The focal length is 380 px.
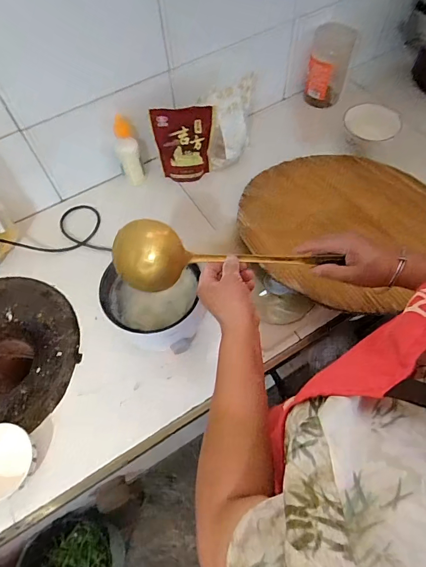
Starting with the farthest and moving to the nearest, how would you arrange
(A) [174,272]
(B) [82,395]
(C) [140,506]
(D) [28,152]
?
(C) [140,506], (D) [28,152], (B) [82,395], (A) [174,272]

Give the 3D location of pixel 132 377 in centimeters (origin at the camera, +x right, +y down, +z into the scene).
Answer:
(-15.1, 17.6, 71.0)

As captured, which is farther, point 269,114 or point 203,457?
point 269,114

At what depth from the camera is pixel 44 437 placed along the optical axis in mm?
662

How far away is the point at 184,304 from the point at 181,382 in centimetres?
14.4

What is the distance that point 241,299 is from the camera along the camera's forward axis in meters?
0.473

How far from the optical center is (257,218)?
2.526ft

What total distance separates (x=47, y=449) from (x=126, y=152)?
611 millimetres

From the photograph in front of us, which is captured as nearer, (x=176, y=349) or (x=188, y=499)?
(x=176, y=349)

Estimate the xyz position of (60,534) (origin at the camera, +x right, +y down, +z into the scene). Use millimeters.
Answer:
(-439, 724, 1096)

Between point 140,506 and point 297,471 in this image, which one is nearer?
point 297,471

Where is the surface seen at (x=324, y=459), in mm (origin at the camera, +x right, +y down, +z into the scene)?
(69, 108, 234)

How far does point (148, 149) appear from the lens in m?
0.883

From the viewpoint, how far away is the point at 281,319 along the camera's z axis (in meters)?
0.773

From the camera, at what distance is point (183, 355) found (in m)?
0.708

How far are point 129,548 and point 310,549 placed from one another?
4.179 ft

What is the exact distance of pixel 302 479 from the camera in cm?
21.9

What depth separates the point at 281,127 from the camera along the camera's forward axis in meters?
1.047

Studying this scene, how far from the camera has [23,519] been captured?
0.603 m

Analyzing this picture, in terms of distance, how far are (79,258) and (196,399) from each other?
15.41 inches

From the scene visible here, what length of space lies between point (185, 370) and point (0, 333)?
41.7 centimetres

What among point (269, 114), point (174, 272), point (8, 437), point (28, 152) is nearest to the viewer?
point (174, 272)

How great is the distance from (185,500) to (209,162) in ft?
3.633
